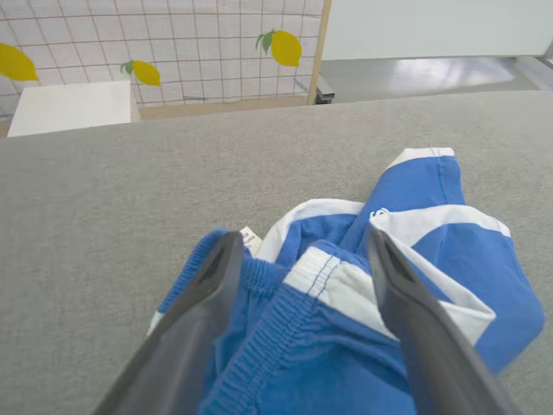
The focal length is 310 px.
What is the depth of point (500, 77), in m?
1.267
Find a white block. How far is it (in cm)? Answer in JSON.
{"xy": [59, 107], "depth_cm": 63.4}
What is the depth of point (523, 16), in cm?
113.5
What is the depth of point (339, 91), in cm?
108.8
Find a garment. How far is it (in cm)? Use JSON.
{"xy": [306, 401], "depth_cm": 12.2}
